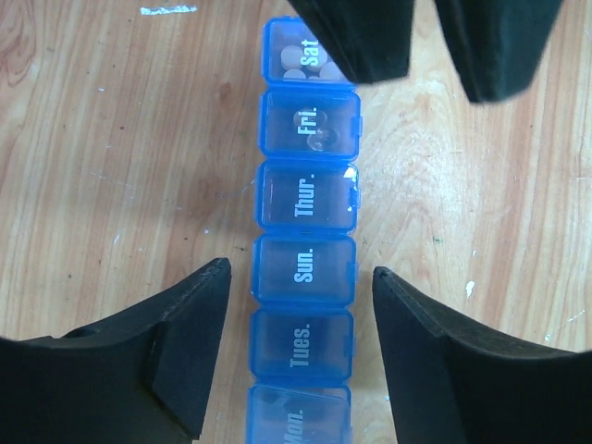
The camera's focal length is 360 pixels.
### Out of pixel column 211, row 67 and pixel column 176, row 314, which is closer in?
pixel column 176, row 314

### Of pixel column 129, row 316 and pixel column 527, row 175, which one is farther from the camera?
pixel column 527, row 175

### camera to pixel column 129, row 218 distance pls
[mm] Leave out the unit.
161

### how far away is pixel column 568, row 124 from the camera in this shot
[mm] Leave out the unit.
162

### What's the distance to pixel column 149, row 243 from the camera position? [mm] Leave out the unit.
161

